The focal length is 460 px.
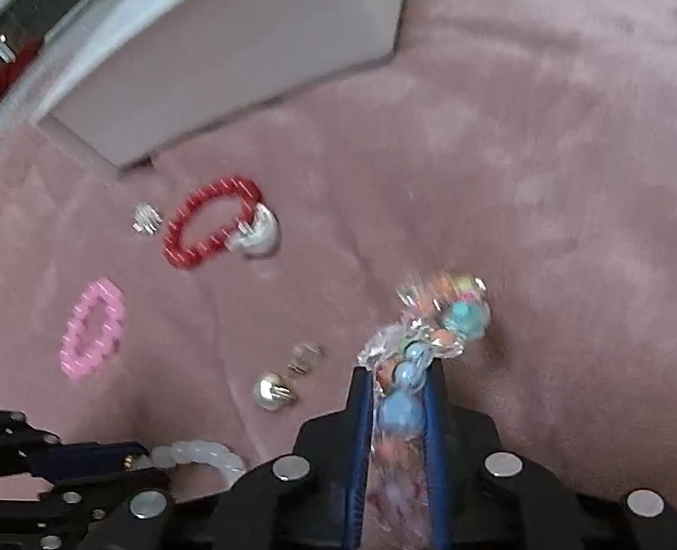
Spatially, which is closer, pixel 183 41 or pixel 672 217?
pixel 672 217

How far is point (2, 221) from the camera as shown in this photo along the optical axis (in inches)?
18.49

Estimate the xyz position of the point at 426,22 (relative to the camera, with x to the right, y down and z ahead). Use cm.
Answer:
(4.9, -15.2, 24.5)

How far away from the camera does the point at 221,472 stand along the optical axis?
0.572 ft

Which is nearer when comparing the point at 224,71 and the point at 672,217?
the point at 672,217

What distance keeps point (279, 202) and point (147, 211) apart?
0.128 meters

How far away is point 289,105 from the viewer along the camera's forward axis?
0.887ft

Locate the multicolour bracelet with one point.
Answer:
(445, 315)

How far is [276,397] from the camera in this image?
17.0cm

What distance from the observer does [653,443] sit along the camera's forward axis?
9.5 centimetres

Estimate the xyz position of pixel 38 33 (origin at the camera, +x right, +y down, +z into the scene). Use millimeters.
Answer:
(-1676, -1256, 1858)

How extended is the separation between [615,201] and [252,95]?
231 mm

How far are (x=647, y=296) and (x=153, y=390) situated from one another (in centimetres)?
22.0

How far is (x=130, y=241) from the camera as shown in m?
0.306

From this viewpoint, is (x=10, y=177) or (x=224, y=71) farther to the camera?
(x=10, y=177)

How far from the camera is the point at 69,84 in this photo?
0.276 meters

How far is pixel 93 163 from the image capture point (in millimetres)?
367

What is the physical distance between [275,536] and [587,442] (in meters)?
0.090
